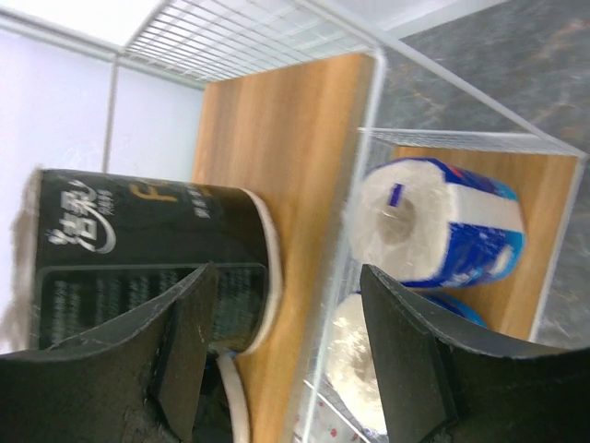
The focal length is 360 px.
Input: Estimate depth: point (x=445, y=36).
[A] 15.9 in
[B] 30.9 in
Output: A
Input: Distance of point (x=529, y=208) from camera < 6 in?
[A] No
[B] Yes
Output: A
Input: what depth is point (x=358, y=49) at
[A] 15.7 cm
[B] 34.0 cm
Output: A
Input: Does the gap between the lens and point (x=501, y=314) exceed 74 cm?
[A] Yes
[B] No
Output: B
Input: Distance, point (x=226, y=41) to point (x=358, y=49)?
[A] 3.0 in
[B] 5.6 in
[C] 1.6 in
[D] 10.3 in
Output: A
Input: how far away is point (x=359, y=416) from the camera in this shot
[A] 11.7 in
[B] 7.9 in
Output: A
